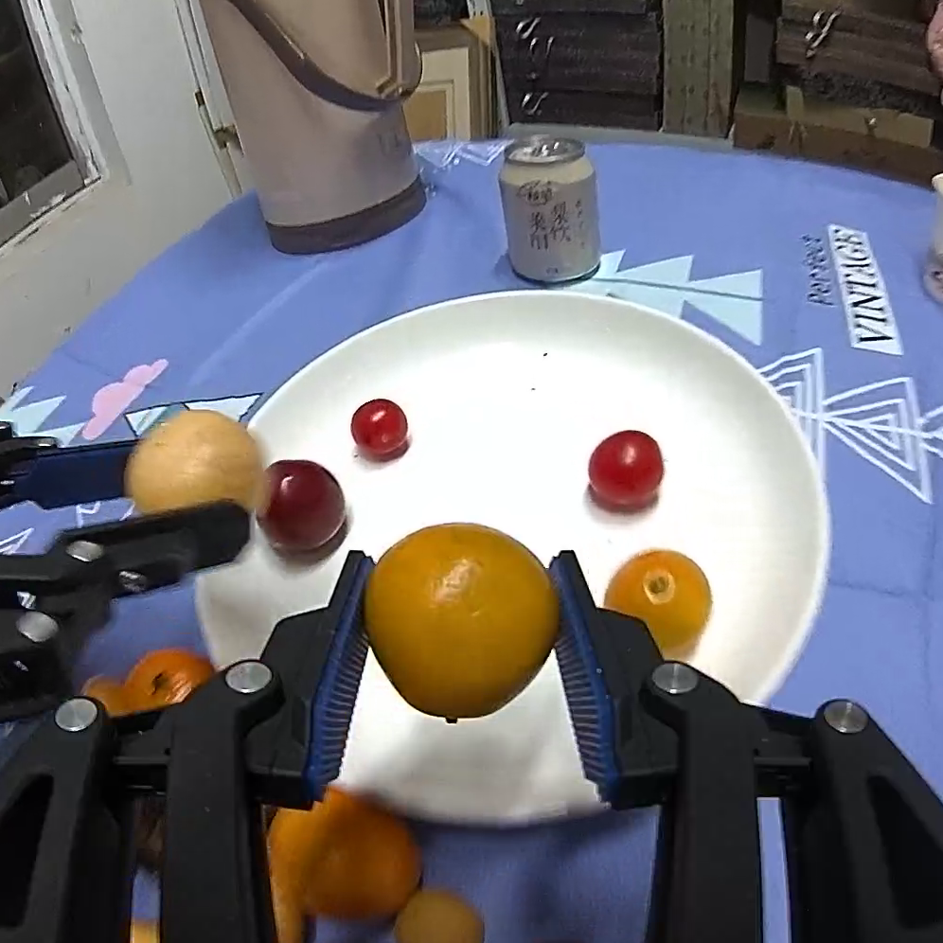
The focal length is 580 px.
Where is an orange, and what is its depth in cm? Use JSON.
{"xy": [464, 616], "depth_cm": 9.7}
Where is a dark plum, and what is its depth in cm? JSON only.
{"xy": [300, 505], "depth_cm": 22.8}
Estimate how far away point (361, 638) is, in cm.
10.4
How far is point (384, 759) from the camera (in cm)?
16.7
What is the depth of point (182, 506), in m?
0.140
